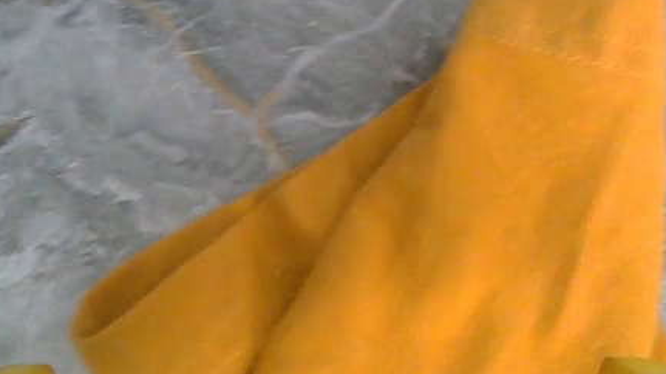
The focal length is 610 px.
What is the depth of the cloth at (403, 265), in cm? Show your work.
Physical span ≈ 13.2 cm
Edge pixels: (103, 281), (661, 253)
Apparent span = √((661 − 103)² + (281 − 253)²) = 559 px
Distance = focal length × physical span / apparent span = 610 × 13.2 / 559 = 14.4 cm
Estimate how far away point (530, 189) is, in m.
0.142
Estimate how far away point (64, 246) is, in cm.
13.6
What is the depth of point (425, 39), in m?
0.167
